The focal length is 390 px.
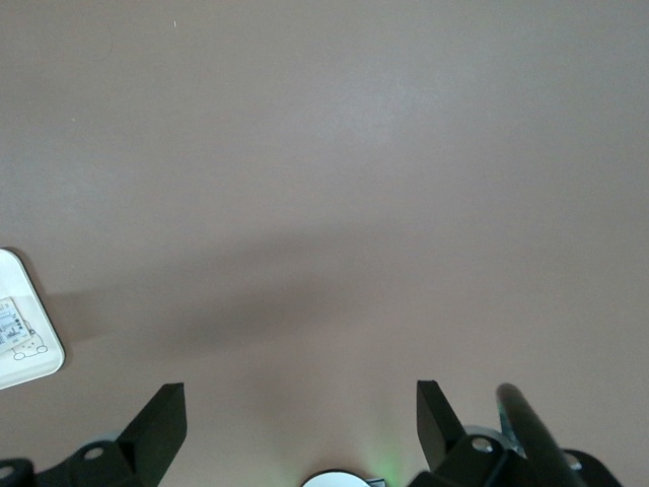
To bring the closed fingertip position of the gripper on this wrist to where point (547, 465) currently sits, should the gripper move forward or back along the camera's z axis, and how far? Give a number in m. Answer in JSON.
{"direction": "back", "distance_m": 0.068}

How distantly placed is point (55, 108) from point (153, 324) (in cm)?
35.4

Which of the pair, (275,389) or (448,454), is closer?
(448,454)

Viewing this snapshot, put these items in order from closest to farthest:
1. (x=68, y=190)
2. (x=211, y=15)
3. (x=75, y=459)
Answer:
(x=75, y=459) < (x=211, y=15) < (x=68, y=190)

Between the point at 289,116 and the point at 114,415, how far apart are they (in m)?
0.581

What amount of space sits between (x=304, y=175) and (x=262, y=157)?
0.068 metres

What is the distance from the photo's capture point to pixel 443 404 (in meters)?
0.128

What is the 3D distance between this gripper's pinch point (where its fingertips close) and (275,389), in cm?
53.1

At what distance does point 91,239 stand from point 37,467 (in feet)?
1.421

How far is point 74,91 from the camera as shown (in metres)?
0.562

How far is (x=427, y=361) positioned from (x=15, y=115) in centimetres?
73.3

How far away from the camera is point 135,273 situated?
2.025 ft

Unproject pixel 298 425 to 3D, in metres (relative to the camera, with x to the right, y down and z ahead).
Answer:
(-0.049, 0.310, 0.671)

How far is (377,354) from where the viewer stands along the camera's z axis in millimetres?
643

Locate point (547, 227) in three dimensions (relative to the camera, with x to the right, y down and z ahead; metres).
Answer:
(0.338, -0.027, 0.599)

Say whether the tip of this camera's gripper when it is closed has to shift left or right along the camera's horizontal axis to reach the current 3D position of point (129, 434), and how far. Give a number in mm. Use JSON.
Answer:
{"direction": "left", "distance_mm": 48}

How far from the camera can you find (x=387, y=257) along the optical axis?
60.9 cm

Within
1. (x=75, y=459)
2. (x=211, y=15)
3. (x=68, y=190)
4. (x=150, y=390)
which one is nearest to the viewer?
(x=75, y=459)

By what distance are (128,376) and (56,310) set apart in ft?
0.516

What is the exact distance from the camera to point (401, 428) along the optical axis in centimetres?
67.1

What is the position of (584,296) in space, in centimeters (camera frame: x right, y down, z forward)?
(41.1, 8.2, 62.1)

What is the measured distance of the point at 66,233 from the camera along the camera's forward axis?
60.5 cm

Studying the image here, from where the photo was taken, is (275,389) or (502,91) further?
(275,389)

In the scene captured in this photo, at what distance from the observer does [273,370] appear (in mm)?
649

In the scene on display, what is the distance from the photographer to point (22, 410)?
66.6 cm

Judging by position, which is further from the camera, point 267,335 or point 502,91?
point 267,335

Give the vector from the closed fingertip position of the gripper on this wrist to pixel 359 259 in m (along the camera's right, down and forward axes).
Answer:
(0.061, -0.038, 0.446)
